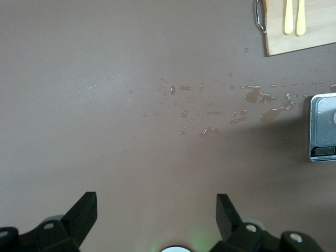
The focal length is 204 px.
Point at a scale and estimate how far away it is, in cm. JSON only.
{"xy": [323, 131], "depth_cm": 57.3}
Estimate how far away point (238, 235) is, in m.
0.099
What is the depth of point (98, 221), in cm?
71.0
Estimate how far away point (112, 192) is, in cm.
68.3
